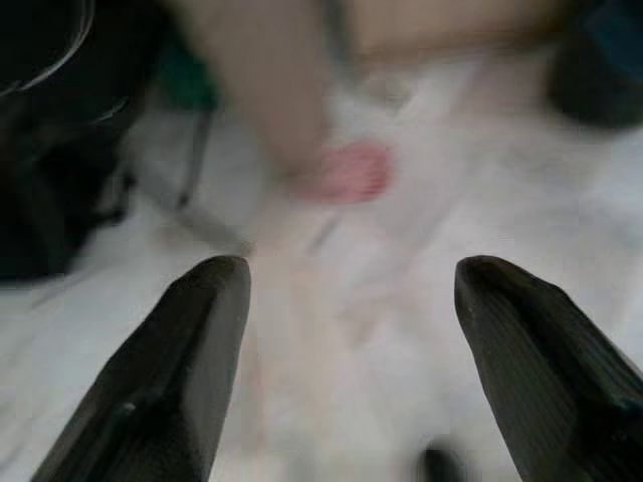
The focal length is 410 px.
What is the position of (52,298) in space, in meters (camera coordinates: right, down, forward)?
(-0.598, 0.122, 0.894)

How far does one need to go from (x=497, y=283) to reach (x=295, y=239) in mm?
774

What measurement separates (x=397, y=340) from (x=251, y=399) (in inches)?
10.87

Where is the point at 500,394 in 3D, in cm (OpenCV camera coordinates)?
(3.5, 3.0, 8.1)

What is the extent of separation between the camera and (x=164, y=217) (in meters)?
0.94

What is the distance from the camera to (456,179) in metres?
0.84

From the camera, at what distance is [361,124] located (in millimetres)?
958

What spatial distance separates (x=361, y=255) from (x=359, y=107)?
0.39 metres

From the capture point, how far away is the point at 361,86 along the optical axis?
39.97 inches

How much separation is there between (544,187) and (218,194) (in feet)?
2.28

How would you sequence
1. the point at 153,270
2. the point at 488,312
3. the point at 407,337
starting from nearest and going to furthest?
the point at 488,312 → the point at 407,337 → the point at 153,270

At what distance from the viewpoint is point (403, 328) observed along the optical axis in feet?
2.41

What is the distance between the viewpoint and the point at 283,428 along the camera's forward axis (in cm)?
67.6

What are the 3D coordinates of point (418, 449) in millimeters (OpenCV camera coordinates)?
(145, 316, 622)

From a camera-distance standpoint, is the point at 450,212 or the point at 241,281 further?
the point at 450,212

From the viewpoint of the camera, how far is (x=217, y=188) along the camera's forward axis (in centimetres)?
94.3

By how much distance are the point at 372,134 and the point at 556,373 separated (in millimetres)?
920

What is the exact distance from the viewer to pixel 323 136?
0.85 m

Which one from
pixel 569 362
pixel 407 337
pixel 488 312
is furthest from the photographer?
pixel 407 337

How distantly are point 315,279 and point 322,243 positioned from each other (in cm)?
7.8

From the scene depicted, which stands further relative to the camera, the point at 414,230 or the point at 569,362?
the point at 414,230

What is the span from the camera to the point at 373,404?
66.9 centimetres

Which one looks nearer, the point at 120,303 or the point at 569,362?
the point at 569,362
